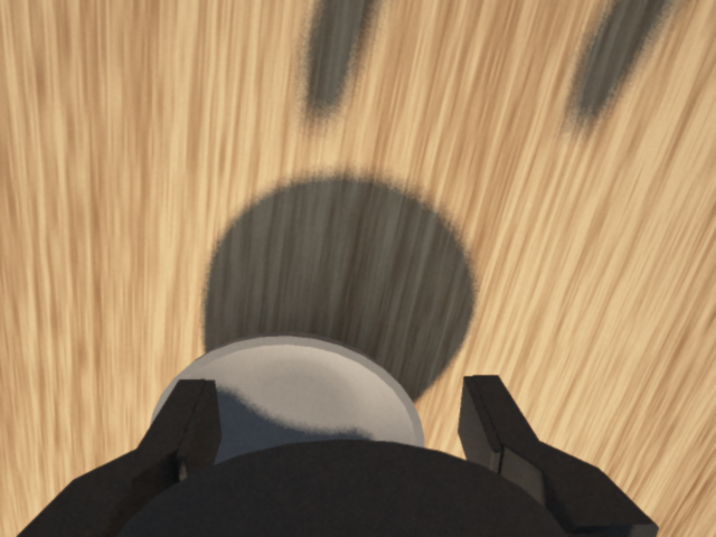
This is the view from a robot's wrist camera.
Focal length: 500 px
Operator: Distance and direction, both horizontal and vertical, from the gripper's aim to the surface at (285, 84) in mm?
Robot: 14 millimetres left, 80 millimetres up
Operator: Which is in closer range of the fingertips, the surface at (72, 321) or the surface at (320, 198)?
Robot: the surface at (320, 198)
Operator: Tell me whether the jaws would still fall short of the surface at (285, 84) once pushed 100 millimetres along their axis. True or false?
Robot: false
